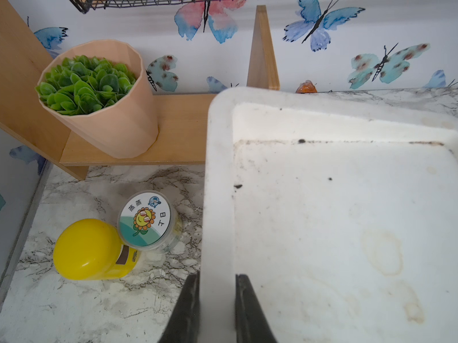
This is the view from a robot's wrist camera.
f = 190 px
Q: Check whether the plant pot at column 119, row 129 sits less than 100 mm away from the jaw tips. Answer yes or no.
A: no
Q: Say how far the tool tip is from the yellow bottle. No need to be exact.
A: The fingertips are 212 mm from the yellow bottle.
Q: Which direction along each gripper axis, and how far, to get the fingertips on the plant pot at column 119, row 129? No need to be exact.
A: Shift 124 mm left, 23 mm up and 188 mm forward.
